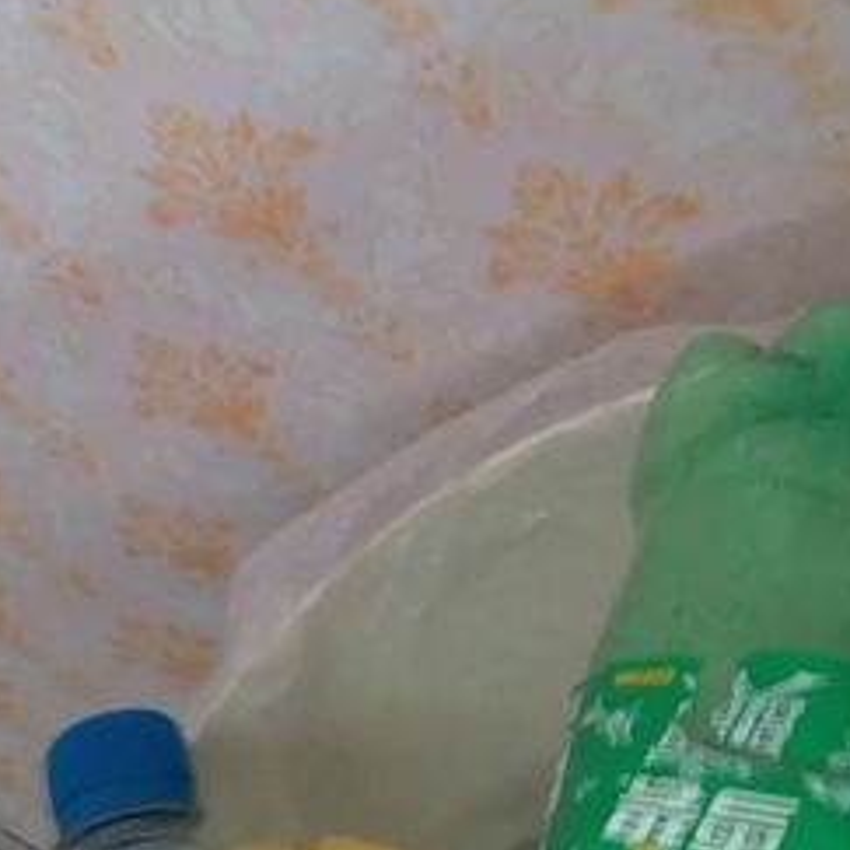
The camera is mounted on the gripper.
Sliding the green bottle located at (778,799) straight sideways out of the frame, which way is the longer trip, right or left?
left
Sorting objects by depth in ascending order, with depth measured from the camera, which comes last, the green bottle located at (778,799) or the blue cap located at (117,764)?
the blue cap
With a horizontal ruler's zero at the left edge of the photo, which has the larger reading, the green bottle located at (778,799) or the blue cap located at (117,764)?
the green bottle
